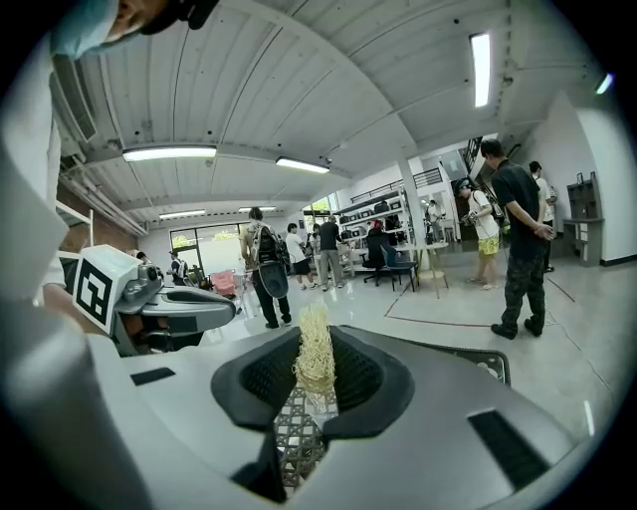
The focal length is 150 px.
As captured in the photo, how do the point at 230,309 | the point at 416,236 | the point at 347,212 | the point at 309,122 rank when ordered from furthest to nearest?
1. the point at 347,212
2. the point at 416,236
3. the point at 309,122
4. the point at 230,309

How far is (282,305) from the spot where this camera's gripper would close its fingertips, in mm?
2093

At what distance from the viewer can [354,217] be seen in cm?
364.9

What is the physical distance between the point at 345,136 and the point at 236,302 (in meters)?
4.271

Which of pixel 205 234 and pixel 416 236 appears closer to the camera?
pixel 416 236

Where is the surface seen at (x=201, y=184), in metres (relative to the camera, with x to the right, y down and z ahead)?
(-2.462, -1.436, 2.579)

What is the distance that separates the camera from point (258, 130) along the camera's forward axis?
1.743m

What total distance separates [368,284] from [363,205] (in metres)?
1.938

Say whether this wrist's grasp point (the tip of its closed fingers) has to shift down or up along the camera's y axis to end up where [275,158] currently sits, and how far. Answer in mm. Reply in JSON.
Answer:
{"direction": "up", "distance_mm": 1698}

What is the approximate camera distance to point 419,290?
204.7 centimetres

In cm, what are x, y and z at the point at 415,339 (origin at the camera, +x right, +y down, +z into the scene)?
(91.1, 80.6, 112.9)

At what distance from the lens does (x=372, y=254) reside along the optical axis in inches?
118.81

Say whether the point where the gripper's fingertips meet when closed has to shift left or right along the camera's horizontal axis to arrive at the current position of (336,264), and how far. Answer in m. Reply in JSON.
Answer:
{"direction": "right", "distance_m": 0.433}

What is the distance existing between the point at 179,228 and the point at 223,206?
69.62 inches

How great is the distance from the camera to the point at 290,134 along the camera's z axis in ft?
6.540

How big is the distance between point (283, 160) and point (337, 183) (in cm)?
229.8

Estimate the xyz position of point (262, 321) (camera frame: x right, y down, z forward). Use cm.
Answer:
(-87.6, 110.7, 220.1)

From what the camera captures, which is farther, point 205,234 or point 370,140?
point 205,234

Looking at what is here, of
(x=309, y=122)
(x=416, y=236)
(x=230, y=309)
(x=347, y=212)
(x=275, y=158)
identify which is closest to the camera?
(x=230, y=309)

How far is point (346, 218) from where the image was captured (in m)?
3.824

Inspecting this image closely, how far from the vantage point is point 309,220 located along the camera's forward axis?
208.11 inches

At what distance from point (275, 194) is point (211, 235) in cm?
275.2

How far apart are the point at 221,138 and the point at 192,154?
53.2 centimetres

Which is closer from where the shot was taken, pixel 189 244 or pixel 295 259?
pixel 295 259

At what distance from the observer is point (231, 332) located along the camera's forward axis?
194.7cm

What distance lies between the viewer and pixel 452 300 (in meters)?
1.480

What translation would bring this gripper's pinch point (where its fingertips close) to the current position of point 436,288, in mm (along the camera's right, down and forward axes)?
(1627, 440, 1590)
